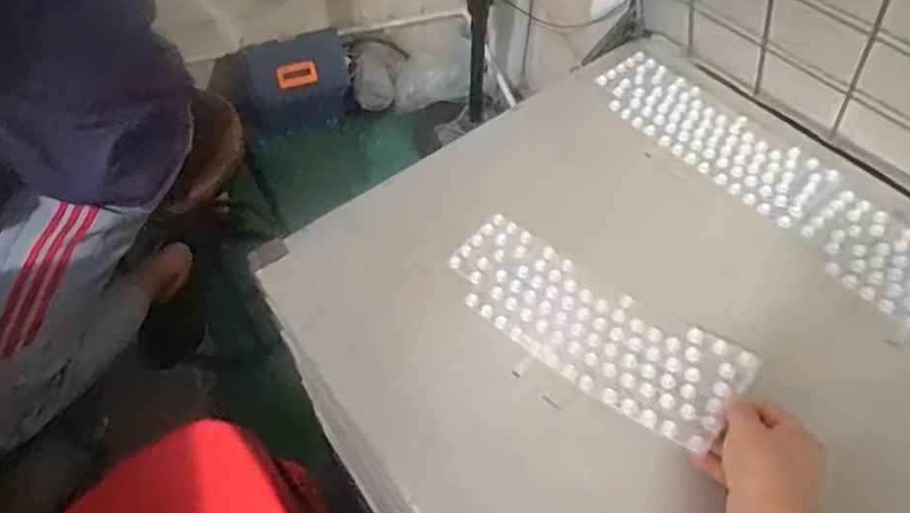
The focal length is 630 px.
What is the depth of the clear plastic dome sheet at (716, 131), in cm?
80.6
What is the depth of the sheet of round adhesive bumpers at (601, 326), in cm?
61.9
